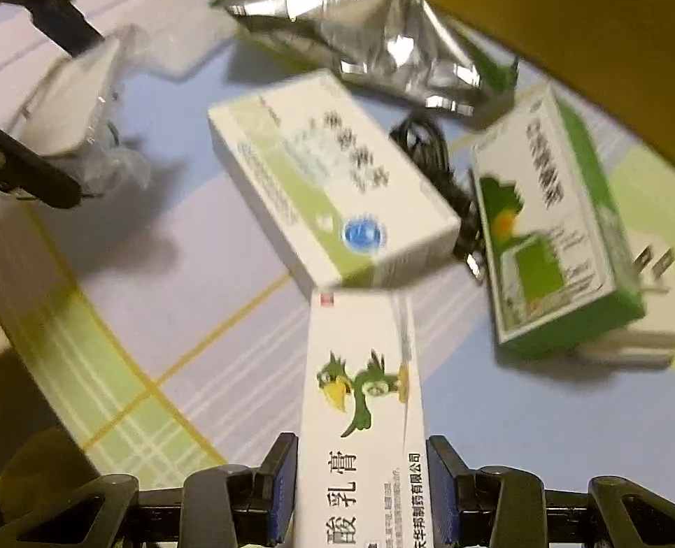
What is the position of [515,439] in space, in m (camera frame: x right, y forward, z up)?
(0.073, 0.199, -0.067)

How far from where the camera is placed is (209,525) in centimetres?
7.3

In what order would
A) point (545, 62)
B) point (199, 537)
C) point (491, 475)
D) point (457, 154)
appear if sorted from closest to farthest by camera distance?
1. point (199, 537)
2. point (491, 475)
3. point (457, 154)
4. point (545, 62)

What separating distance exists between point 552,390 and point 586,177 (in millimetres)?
93

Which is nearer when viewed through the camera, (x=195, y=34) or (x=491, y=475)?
(x=491, y=475)

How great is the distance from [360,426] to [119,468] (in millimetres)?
110

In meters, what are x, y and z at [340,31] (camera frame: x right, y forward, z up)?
(0.000, 0.282, 0.141)

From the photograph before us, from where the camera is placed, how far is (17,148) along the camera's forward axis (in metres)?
0.167

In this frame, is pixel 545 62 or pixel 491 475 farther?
pixel 545 62

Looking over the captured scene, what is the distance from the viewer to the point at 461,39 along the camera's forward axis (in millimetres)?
278

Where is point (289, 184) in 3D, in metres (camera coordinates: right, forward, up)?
(-0.021, 0.228, 0.040)

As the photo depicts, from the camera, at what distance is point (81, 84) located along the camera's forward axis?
193mm

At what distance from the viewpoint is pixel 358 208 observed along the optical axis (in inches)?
8.78

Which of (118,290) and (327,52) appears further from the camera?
(327,52)

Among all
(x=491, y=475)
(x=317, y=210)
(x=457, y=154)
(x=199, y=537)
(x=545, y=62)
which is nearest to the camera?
(x=199, y=537)

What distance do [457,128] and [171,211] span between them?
16.6cm

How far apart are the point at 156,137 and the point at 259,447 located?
0.180 m

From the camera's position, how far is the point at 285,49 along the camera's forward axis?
0.283 metres

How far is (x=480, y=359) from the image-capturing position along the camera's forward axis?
217mm

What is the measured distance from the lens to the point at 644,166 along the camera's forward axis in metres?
0.294

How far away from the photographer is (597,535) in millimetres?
71

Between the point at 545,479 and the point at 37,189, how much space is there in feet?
0.772

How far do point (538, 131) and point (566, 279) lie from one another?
7.7cm
